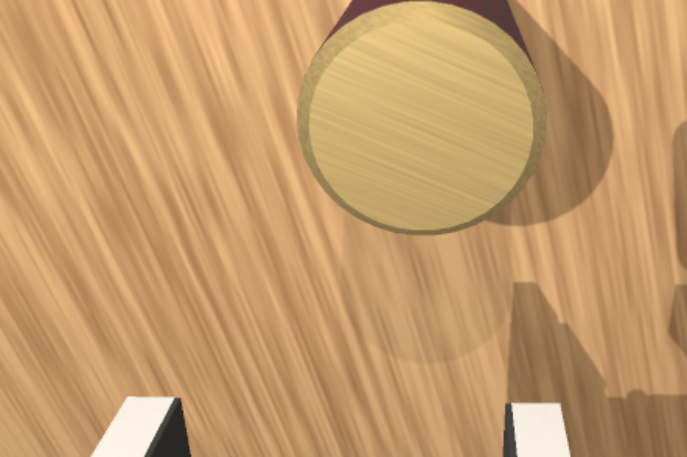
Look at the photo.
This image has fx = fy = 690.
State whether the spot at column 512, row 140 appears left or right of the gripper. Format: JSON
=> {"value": "right"}
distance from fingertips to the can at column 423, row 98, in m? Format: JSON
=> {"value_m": 0.10}
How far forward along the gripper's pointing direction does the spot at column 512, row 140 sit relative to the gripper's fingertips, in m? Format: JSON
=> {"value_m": 0.10}
